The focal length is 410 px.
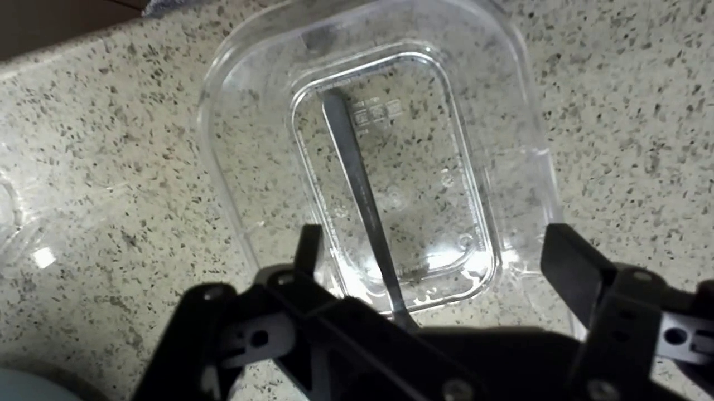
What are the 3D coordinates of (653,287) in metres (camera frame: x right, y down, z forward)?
(0.081, 0.024, 0.113)

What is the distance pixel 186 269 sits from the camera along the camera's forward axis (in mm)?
265

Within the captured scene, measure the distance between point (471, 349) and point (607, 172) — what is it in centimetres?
19.1

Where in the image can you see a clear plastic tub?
(424,156)

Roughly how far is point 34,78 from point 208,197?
11.9 centimetres

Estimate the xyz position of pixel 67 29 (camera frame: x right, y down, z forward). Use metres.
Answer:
(-0.406, -0.240, 0.568)

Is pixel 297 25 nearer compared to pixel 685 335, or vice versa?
pixel 685 335

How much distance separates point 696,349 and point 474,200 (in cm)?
13.9

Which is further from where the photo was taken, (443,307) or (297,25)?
(443,307)

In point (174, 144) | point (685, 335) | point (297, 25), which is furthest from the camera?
point (174, 144)

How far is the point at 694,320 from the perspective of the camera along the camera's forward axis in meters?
0.11

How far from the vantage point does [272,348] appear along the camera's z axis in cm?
11.6

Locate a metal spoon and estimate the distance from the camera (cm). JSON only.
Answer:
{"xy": [361, 186], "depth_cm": 24.5}

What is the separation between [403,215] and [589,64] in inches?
5.12

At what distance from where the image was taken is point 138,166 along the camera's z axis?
249mm

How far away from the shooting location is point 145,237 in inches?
10.27

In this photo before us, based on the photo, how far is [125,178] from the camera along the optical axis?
251 mm

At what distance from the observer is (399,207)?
0.811ft

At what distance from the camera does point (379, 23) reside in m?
0.22
